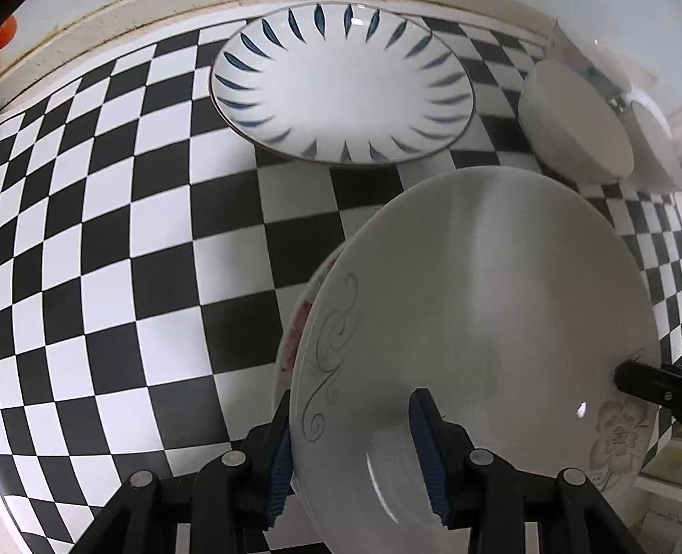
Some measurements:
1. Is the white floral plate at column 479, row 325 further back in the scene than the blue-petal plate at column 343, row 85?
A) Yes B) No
B
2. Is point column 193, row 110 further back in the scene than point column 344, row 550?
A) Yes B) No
A
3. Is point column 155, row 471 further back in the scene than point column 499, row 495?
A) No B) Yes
B
